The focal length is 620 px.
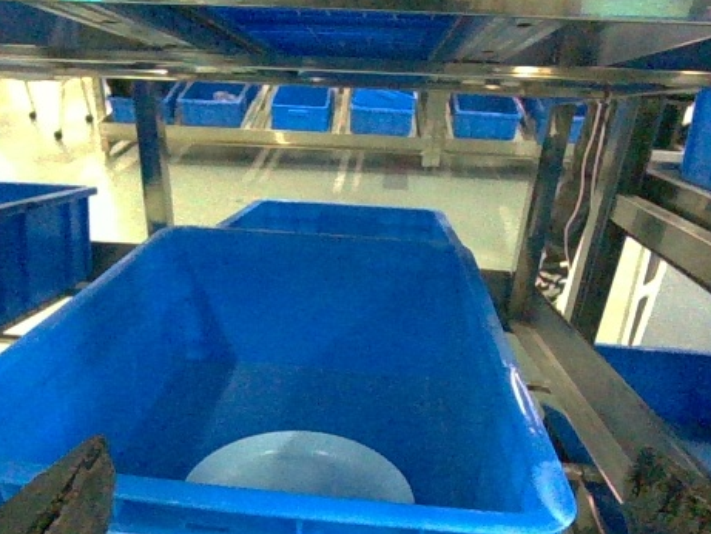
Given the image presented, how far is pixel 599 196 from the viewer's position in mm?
940

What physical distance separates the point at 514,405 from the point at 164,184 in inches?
33.78

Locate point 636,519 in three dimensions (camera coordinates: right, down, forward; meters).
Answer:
(0.043, 0.039, 0.096)

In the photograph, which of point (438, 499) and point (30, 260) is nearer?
point (438, 499)

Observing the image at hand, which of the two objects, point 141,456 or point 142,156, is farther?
point 142,156

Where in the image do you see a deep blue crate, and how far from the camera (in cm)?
[457, 530], 24.4 cm

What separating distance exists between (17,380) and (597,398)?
0.623 m

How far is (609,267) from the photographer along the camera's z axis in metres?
0.957

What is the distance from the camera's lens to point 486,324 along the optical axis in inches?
18.33

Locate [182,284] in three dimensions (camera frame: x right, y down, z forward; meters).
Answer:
(-0.191, 0.020, 0.670)

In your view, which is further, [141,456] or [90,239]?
[90,239]

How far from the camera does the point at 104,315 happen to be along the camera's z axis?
1.596ft

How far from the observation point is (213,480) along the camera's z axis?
19.72 inches

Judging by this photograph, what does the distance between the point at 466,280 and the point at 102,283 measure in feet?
1.042

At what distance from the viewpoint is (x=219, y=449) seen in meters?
0.524

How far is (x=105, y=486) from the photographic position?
0.090 meters

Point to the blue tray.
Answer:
(349, 307)

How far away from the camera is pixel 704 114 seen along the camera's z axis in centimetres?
90.3

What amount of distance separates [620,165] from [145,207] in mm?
765
